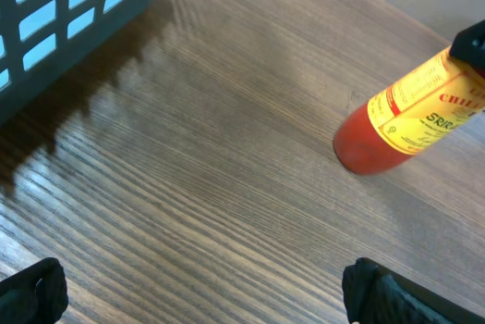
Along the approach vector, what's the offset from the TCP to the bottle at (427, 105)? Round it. For the fingertips to be even with the bottle at (427, 105), the arm must advance 14 centimeters.
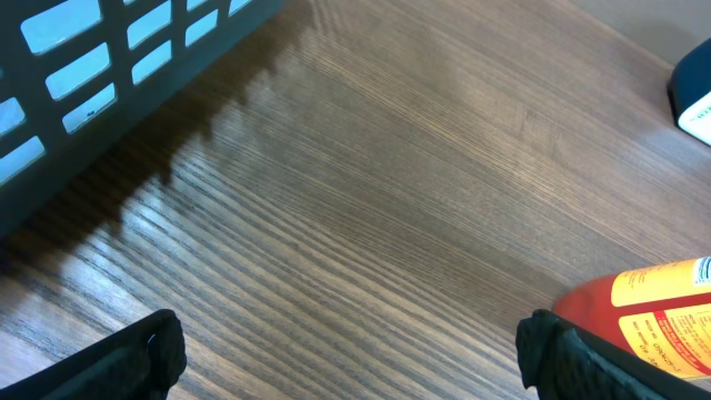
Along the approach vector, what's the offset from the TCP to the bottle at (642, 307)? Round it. For the fingertips to be even with the bottle at (642, 307), the arm must advance 7 centimeters.
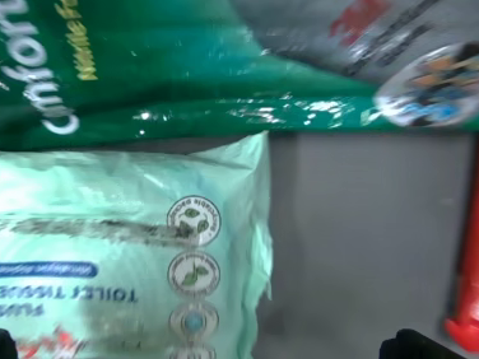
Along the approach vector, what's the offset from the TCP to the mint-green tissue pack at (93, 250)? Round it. For the fingertips to be even with the mint-green tissue pack at (93, 250), the arm must advance 2 centimeters.
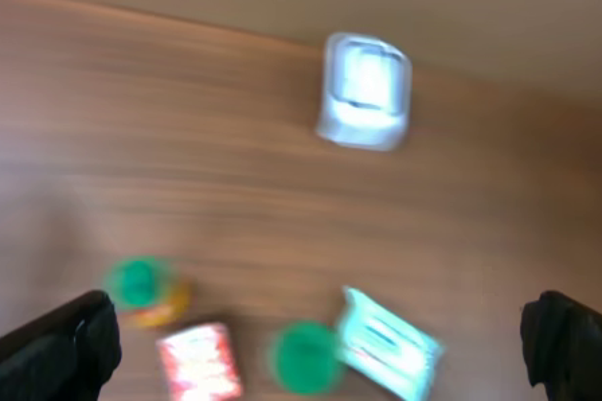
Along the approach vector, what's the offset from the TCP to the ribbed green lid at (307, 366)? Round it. For the fingertips to be even with the ribbed green lid at (307, 366), the arm must advance 21 centimeters.
